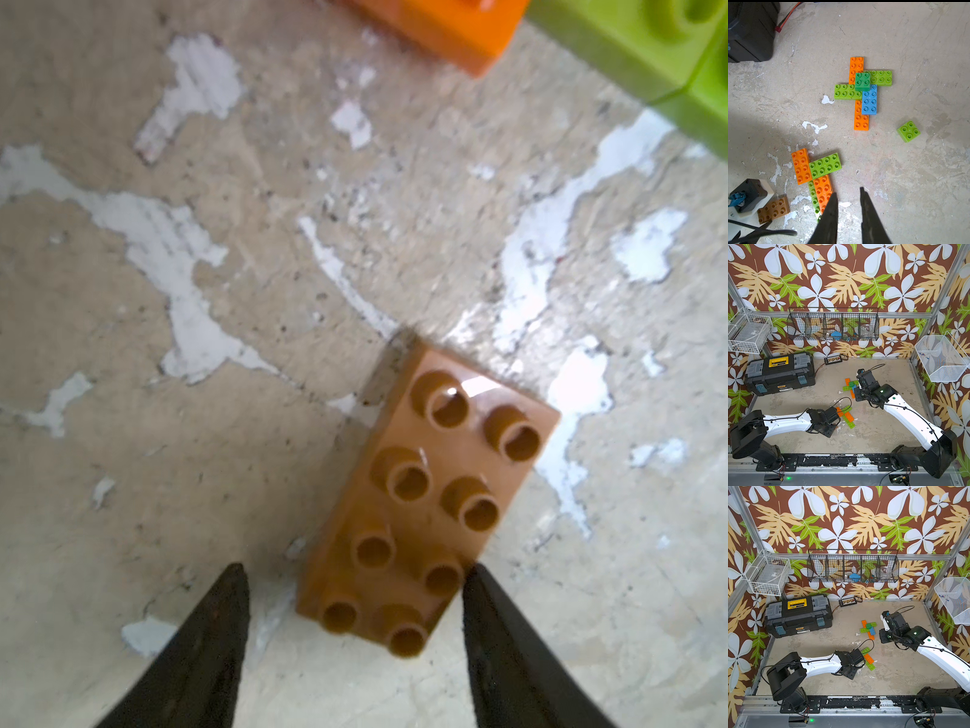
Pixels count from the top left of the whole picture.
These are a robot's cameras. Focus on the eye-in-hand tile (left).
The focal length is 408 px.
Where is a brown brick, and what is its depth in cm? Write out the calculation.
Location: (425, 497)
Endpoints: (356, 637), (489, 375)
Apparent size = sqrt((489 - 356)^2 + (637 - 375)^2) = 294 px
True size ≈ 6.3 cm
Depth = focal length * true size / apparent size = 408 * 6.3 / 294 = 8.7 cm
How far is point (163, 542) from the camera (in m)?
0.096
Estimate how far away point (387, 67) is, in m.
0.074
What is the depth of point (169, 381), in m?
0.086
